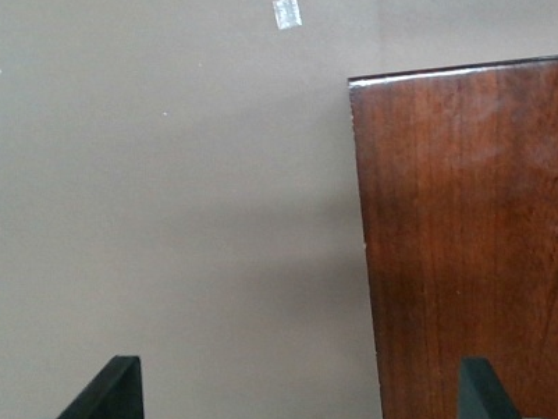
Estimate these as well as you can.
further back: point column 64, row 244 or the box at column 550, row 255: point column 64, row 244
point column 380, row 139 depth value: 0.349 meters
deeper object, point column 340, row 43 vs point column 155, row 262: point column 155, row 262
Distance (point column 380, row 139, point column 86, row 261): 0.411 meters
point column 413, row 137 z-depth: 0.346 meters
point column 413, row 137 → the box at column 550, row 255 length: 0.123 meters
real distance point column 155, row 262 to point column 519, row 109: 0.428 meters
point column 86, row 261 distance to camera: 0.632 meters
